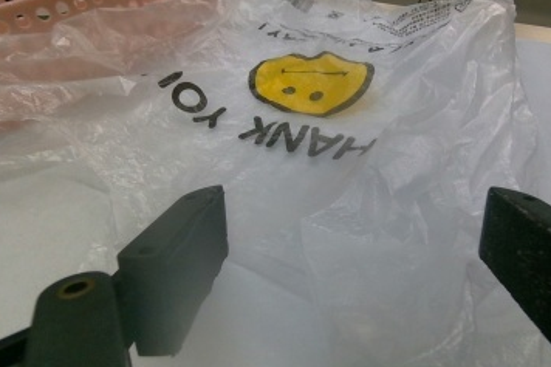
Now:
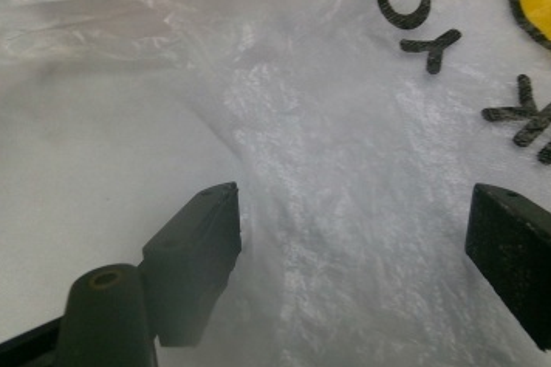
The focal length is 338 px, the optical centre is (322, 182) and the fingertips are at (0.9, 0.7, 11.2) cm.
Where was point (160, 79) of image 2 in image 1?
[50, 172]
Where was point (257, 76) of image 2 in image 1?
[108, 146]
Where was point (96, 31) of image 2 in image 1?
[4, 157]
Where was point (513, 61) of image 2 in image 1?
[252, 112]
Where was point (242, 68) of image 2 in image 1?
[98, 144]
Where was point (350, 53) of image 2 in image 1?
[163, 128]
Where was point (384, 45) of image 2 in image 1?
[182, 121]
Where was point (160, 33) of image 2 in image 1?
[47, 147]
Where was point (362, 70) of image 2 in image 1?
[172, 134]
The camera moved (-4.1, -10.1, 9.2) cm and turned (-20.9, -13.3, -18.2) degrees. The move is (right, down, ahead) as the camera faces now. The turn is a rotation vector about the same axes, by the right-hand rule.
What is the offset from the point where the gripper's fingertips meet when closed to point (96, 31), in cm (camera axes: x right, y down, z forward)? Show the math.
Same point in image 1: (4, 157)
Lens distortion: small
With the camera's turn undone = (4, 157) rotated by (20.9, 13.3, 18.2) degrees = (135, -47)
Parallax in y = -47 - 31 = -78 px
Pixels from centre = -47 - 182 = -229 px
Depth = (focal length · move down - pixels from centre · move ahead) / parallax = (338 · (-10.1) - (-229) · 9.2) / (-78) = (-3413.8 - (-2106.8)) / (-78) = -1307 / (-78) = 16.8 cm
Right of the camera = (x - centre x) · depth / focal length = (96 - 322) · 16.8 / 338 = -11.2 cm
Down from the camera = (y - centre y) · depth / focal length = (31 - 182) · 16.8 / 338 = -7.5 cm
From the fingertips = (right, down, depth) - fingertips = (-11.2, -7.5, 16.8) - (0.9, 0.7, 11.2) = (-12.1, -8.2, 5.6) cm
If I closed now, would that point be between the fingertips? no
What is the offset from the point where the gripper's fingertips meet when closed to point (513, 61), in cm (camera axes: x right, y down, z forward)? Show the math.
Same point in image 1: (252, 112)
Lens distortion: small
With the camera's turn undone = (252, 112) rotated by (20.9, 13.3, 18.2) degrees = (377, -40)
Parallax in x = 377 - 513 = -136 px
Pixels from centre = 377 - 322 = 55 px
Depth = (focal length · move right - pixels from centre · move ahead) / parallax = (338 · (-4.1) - 55 · 9.2) / (-136) = (-1385.8 - 506) / (-136) = -1891.8 / (-136) = 13.9 cm
Right of the camera = (x - centre x) · depth / focal length = (513 - 322) · 13.9 / 338 = 7.9 cm
Down from the camera = (y - centre y) · depth / focal length = (61 - 182) · 13.9 / 338 = -5.0 cm
From the fingertips = (right, down, depth) - fingertips = (7.9, -5.0, 13.9) - (0.9, 0.7, 11.2) = (7.0, -5.7, 2.7) cm
If I closed now, would that point be between the fingertips? no
